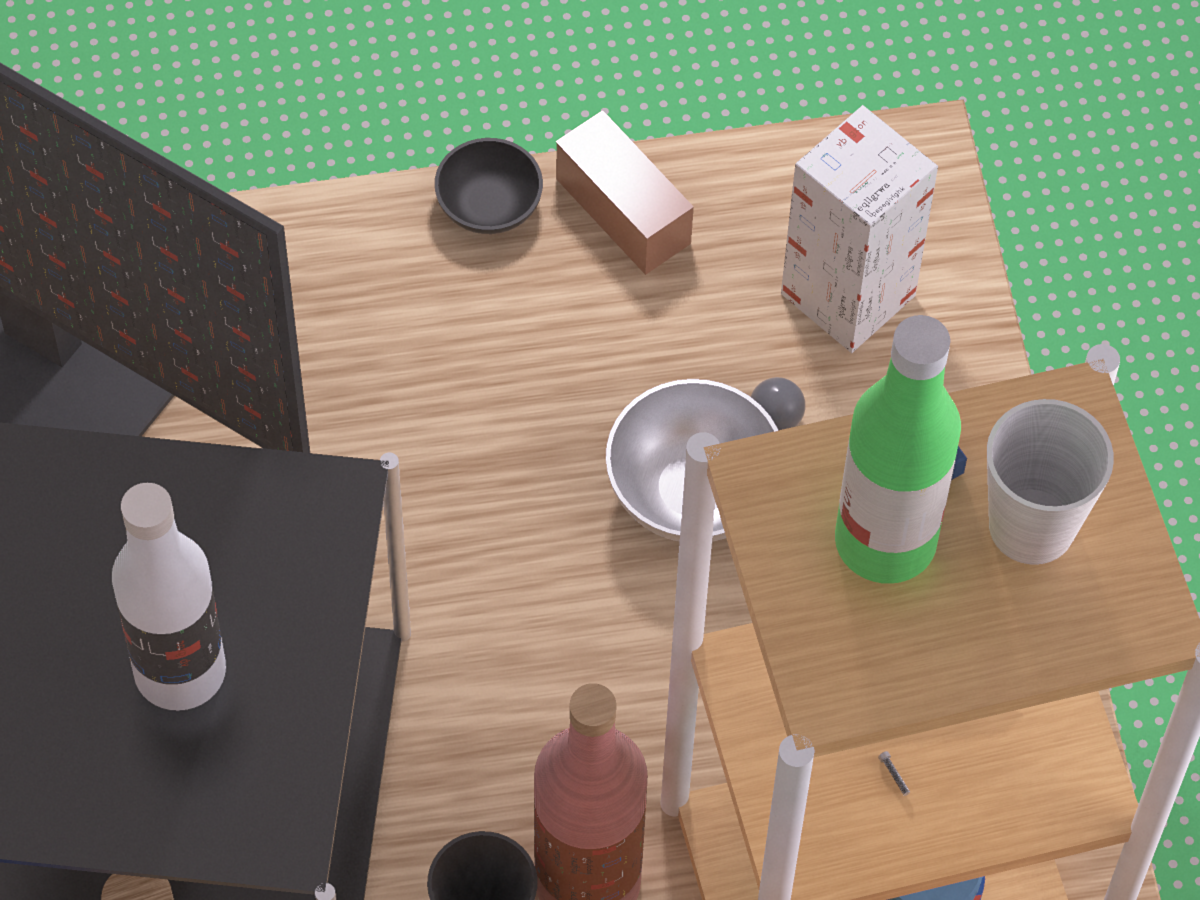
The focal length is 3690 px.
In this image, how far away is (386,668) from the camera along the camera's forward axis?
2.697 m

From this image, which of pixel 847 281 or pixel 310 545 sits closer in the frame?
pixel 310 545

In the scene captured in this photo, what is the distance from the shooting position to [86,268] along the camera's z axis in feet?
8.532

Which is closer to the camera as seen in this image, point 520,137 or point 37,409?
point 37,409

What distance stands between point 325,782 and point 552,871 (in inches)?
9.28

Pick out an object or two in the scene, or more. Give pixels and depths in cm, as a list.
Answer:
- bottle [590, 806]: 243.3 cm
- bolt [893, 772]: 236.1 cm

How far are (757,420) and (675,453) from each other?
7.0 cm

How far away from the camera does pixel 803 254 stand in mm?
2783

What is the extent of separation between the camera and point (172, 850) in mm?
2344

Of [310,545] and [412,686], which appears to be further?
[412,686]

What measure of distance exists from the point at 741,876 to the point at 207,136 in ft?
4.482

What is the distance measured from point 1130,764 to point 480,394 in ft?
2.951

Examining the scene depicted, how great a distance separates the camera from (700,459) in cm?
217.6

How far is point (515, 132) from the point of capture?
373.3 cm

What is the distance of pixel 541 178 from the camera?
2.872 metres

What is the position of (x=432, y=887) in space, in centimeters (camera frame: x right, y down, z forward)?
(-11.4, 29.9, 252.1)

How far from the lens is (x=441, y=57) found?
12.386ft

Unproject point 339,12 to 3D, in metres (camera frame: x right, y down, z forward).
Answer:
(-0.268, -0.450, 3.800)
